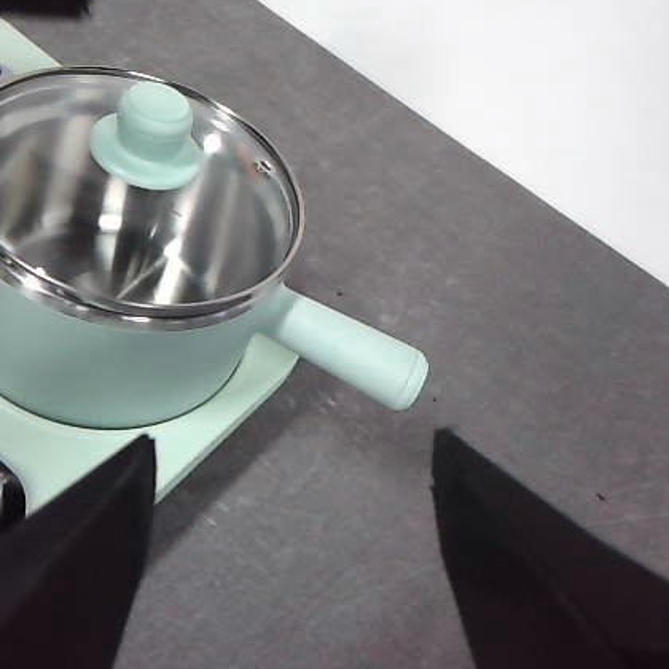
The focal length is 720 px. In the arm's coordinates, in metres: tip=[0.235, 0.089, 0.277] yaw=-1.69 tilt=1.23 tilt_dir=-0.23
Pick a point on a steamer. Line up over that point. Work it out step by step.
Steamer: pixel (91, 359)
Where the gripper would land: below the picture
Error right in the picture ~ -0.045 m
Error up in the picture ~ 0.130 m
Picture right, in the arm's axes = (cos(yaw), sin(yaw)) = (cos(-1.69), sin(-1.69)) = (-0.119, -0.993)
Picture up, in the arm's axes = (-sin(yaw), cos(yaw)) = (0.993, -0.119)
Move = error right * picture right + error up * picture up = -0.045 * (-0.119, -0.993) + 0.130 * (0.993, -0.119) = (0.134, 0.029) m
New position = tip + move = (0.235, 0.089) + (0.134, 0.029) = (0.369, 0.118) m
Distance to move = sqrt(0.134**2 + 0.029**2) = 0.137 m
Lined up to begin with (within 0.02 m)? 0.137 >= 0.02, so no
